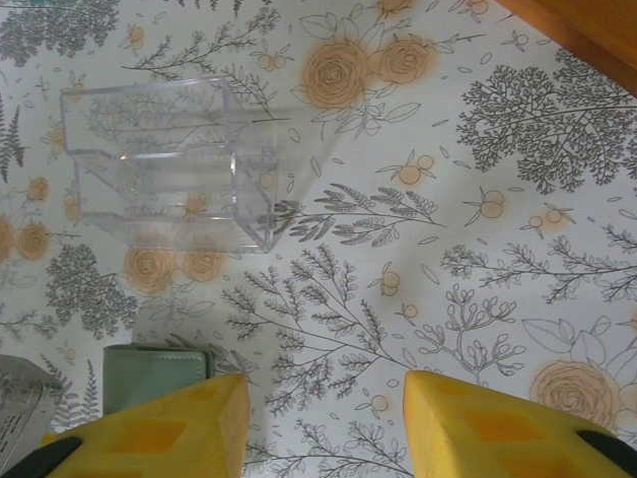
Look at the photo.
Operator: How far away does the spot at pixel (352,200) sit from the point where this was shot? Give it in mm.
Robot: 233
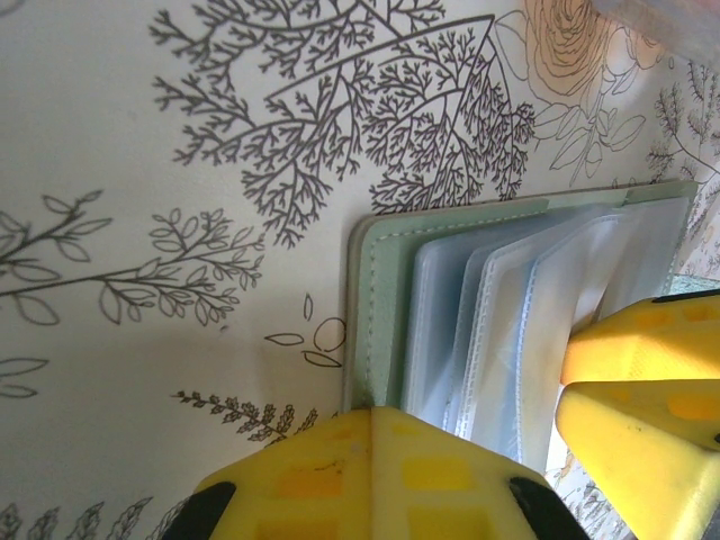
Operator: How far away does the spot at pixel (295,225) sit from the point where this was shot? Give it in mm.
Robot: 71
